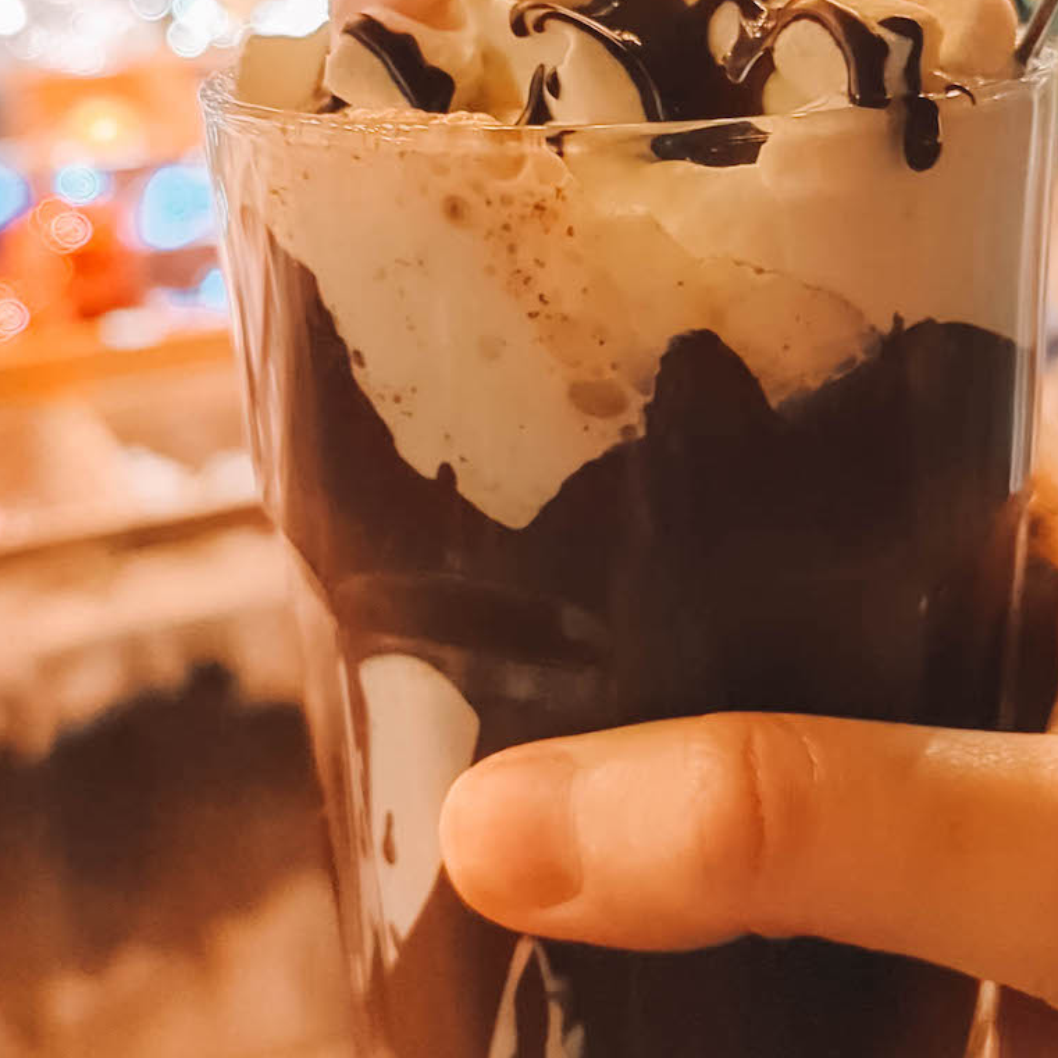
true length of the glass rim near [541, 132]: 8.4 cm
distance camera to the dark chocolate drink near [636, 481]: 23.6 cm
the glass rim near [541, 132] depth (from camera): 22.4 cm
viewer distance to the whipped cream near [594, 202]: 22.8 cm
